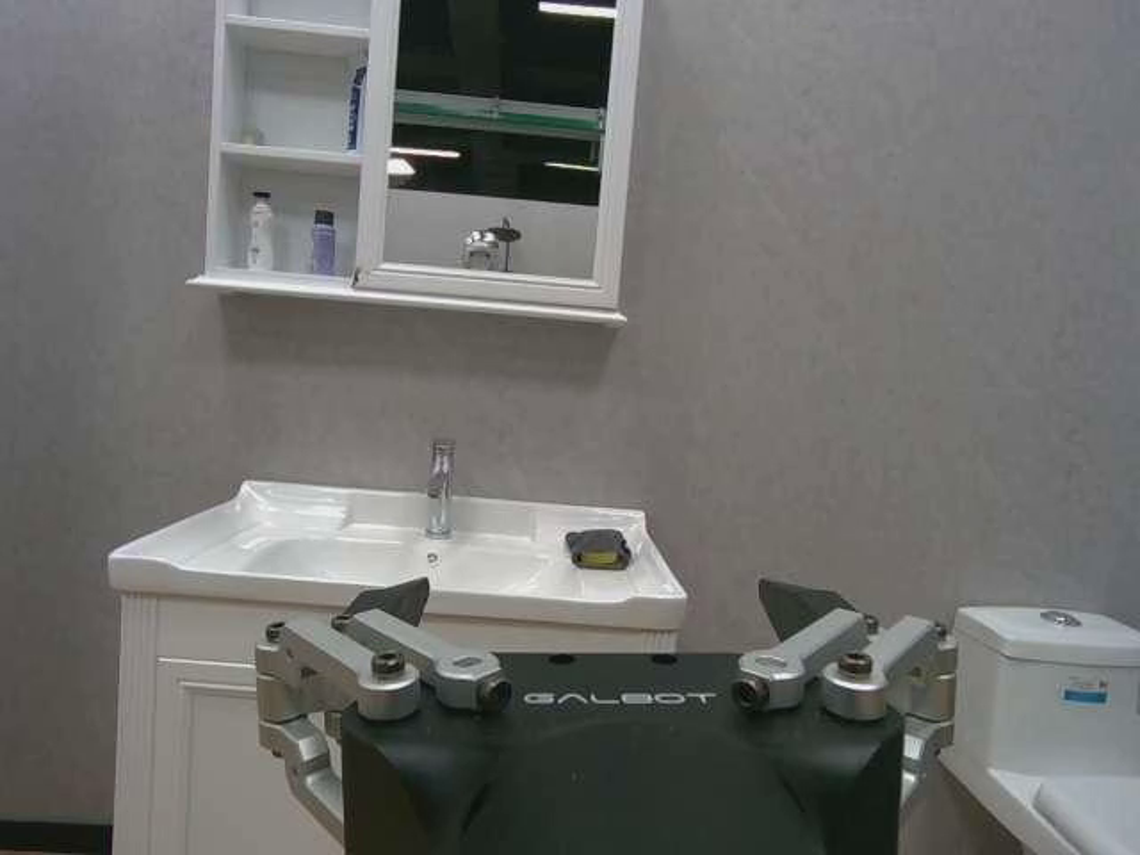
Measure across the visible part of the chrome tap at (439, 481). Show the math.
Physical size ≈ 17.7 cm
Edge pixels: (438, 538), (441, 439)
Apparent size = sqrt((441 - 438)^2 + (538 - 439)^2) = 99 px
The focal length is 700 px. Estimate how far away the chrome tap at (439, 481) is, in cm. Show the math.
Distance = focal length * physical size / apparent size = 700 * 17.7 / 99 = 125.2 cm
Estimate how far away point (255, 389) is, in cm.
127.4
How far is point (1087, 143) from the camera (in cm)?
111.9
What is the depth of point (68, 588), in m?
1.310
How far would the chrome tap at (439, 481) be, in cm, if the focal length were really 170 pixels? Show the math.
Distance = focal length * physical size / apparent size = 170 * 17.7 / 99 = 30.4 cm
